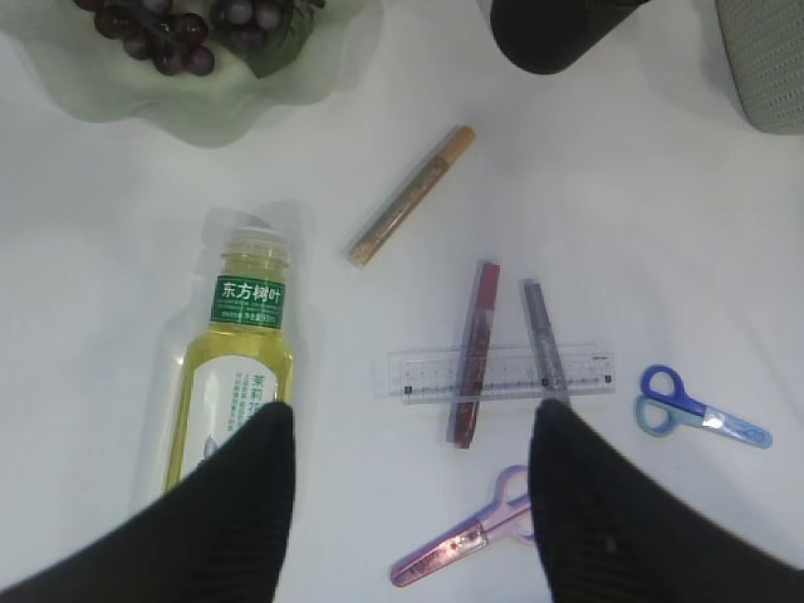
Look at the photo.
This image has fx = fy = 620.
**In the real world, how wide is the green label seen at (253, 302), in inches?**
Around 1.0 in across.

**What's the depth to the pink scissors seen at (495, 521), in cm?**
Close to 42.5 cm.

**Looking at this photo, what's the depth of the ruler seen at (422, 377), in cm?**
I'd say 42.5 cm.

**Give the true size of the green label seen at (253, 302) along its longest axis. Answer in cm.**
I'd say 3.9 cm.

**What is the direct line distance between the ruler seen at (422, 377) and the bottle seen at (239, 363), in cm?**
Around 13.7 cm.

